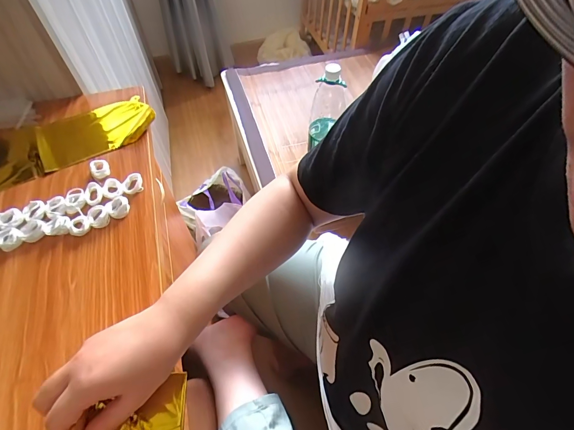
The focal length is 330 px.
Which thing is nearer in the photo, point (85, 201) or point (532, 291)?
point (532, 291)

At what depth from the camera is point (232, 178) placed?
45.71 inches

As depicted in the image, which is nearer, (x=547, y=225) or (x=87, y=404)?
(x=547, y=225)

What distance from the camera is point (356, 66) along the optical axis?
1.234 m

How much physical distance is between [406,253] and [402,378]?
104mm

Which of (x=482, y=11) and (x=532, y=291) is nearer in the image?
(x=532, y=291)

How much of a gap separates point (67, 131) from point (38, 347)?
372 mm

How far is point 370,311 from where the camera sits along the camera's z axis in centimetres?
29.0

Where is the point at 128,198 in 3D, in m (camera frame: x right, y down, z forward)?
(-0.221, -0.022, 0.462)

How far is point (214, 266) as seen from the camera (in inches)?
14.01

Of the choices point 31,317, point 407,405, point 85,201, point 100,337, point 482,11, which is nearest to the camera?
point 482,11

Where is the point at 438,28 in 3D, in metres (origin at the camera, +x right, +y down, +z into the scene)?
(0.117, -0.144, 0.256)

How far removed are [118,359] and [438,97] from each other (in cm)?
32.9

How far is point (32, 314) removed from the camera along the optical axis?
1.209 ft

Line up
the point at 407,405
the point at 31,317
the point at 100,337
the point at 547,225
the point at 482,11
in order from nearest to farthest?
the point at 547,225 < the point at 482,11 < the point at 407,405 < the point at 100,337 < the point at 31,317

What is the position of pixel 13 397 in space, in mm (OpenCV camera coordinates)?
(-266, 178, 323)

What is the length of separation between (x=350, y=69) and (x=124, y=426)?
1.242 meters

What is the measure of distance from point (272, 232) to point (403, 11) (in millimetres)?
1233

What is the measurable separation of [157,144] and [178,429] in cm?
120.2

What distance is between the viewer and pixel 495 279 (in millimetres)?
218

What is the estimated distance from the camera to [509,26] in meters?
0.216

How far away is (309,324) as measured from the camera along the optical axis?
569mm

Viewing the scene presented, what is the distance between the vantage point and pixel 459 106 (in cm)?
22.9
